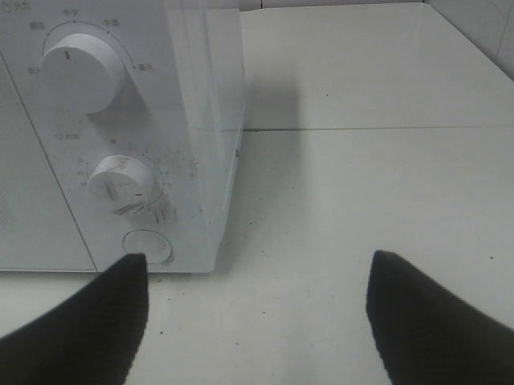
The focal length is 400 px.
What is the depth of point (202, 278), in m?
0.326
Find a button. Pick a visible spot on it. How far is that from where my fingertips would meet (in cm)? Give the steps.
Where the fingertips would meet: at (257, 280), depth: about 12.0 cm
Button: at (148, 242), depth: about 29.1 cm
Forward = object depth - fingertip depth = 29.1 - 12.0 = 17.1 cm
Right of the fingertips: about -7.8 cm
Down from the fingertips: about 1.6 cm
Distance = sqrt(forward^2 + right^2 + down^2) = sqrt(17.1^2 + (-7.8)^2 + 1.6^2) = 18.9 cm
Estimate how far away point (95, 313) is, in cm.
8.4
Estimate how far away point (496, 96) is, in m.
0.570
